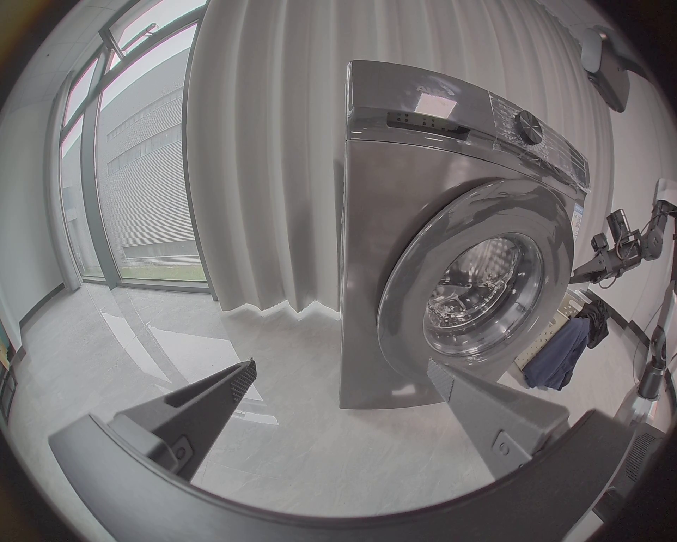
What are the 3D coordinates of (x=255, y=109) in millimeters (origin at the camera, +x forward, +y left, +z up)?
(560, 337, 663)

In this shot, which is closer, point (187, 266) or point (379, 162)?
point (379, 162)

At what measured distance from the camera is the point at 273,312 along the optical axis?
100.8 cm

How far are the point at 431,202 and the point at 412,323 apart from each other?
0.204 meters

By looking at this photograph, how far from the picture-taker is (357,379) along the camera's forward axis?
429mm

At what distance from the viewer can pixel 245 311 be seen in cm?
100.0

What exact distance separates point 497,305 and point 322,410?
0.635 metres

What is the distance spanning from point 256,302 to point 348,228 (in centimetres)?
86.3

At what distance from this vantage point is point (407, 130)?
195 millimetres

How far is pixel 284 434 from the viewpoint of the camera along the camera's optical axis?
0.447 m

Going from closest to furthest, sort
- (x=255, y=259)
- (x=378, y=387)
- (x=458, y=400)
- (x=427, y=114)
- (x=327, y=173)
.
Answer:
(x=458, y=400)
(x=427, y=114)
(x=378, y=387)
(x=327, y=173)
(x=255, y=259)

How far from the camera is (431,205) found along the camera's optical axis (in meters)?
0.242

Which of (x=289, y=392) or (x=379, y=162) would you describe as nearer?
(x=379, y=162)

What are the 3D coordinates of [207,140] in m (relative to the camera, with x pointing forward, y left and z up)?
(0.585, 0.563, 0.564)

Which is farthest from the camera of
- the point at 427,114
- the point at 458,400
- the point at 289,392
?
the point at 289,392

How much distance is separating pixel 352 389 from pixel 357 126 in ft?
1.887

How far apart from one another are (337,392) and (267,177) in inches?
35.55

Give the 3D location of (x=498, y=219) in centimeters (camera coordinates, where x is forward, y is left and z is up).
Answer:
(22.4, -25.0, 8.0)

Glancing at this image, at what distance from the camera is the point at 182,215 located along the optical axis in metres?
0.885

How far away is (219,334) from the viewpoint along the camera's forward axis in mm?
820

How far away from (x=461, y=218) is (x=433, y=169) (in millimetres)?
78

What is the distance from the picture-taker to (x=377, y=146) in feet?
0.683

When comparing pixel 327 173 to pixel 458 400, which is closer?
pixel 458 400
